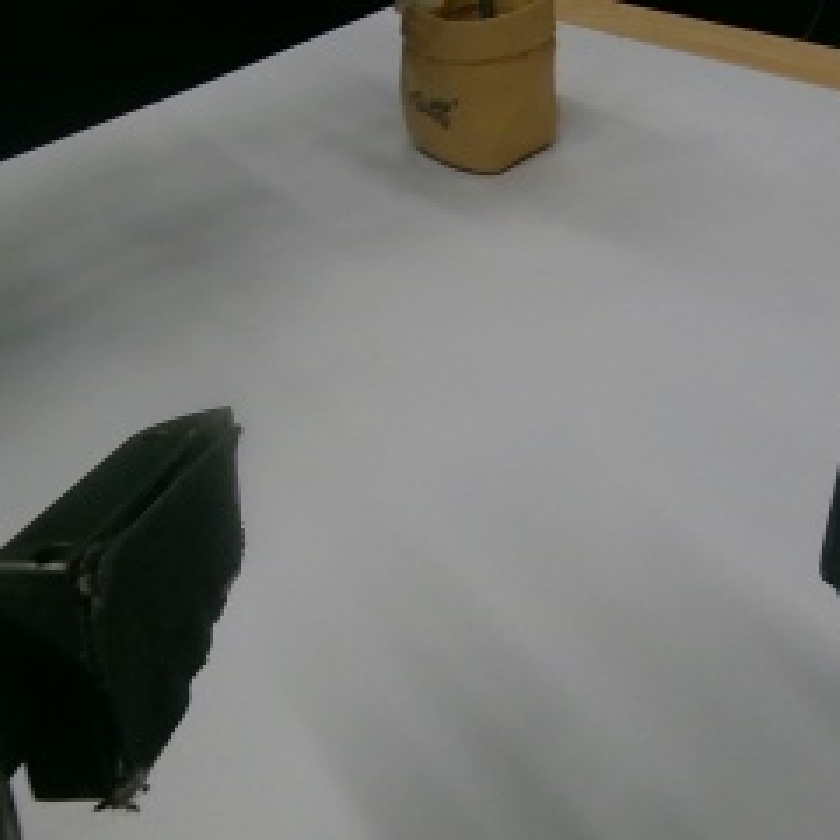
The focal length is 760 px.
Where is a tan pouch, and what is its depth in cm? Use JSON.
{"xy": [477, 61], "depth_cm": 35.4}
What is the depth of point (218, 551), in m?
0.09
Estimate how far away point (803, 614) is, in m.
0.20
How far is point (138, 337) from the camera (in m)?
0.33
